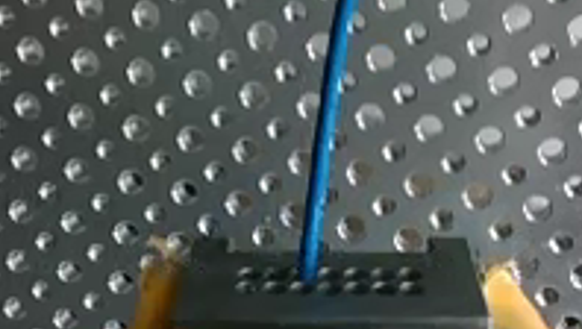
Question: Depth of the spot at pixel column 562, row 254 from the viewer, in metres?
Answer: Maybe 0.294 m.

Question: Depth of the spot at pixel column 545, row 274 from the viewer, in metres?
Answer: Maybe 0.297 m.

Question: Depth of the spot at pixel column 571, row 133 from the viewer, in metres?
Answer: Maybe 0.282 m.

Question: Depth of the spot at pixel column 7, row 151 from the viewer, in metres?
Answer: Maybe 0.322 m.

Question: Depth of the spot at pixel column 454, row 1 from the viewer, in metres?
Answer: Maybe 0.279 m.

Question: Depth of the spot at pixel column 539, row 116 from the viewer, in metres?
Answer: Maybe 0.283 m.

